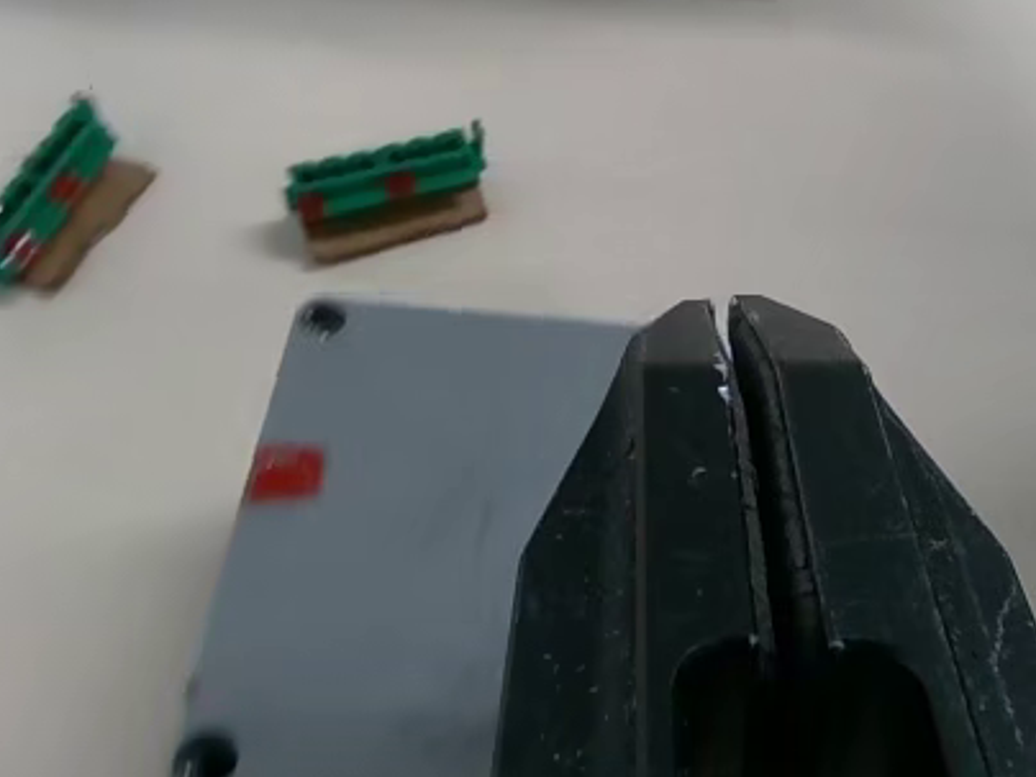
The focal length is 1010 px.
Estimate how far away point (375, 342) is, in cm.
16.1
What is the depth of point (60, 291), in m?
0.231
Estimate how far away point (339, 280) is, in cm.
24.0
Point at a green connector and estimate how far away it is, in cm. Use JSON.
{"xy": [337, 188], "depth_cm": 22.5}
